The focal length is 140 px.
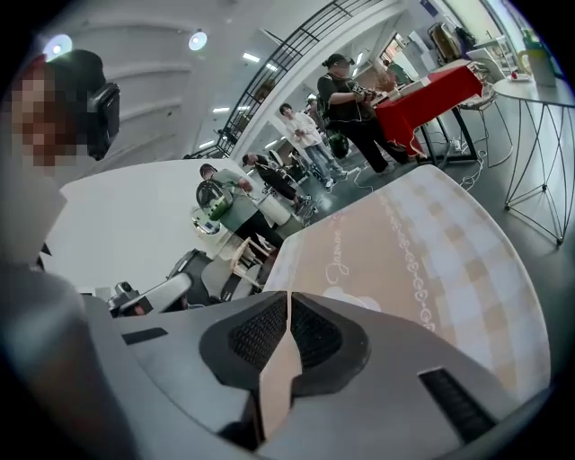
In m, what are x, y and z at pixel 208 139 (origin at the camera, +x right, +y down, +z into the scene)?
(-3.490, -3.778, 4.777)

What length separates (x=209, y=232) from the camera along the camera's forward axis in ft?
6.97

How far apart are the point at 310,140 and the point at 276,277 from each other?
2553mm

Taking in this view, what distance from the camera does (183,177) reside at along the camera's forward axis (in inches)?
85.35

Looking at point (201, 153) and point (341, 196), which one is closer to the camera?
point (341, 196)

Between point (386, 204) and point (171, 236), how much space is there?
8.118 feet

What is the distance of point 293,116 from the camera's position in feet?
6.83

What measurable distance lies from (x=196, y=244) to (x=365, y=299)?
2324 mm

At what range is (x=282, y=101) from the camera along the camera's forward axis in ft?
10.27

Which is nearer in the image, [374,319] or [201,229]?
[374,319]

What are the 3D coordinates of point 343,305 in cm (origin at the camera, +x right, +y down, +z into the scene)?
(3.6, 5.3, 8.0)

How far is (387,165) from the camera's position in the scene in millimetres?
1467

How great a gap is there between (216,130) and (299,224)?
5.53m

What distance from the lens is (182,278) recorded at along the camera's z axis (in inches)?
5.91

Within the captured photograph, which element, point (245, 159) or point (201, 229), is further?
point (245, 159)

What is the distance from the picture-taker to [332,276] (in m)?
0.30

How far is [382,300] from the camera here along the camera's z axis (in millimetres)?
182
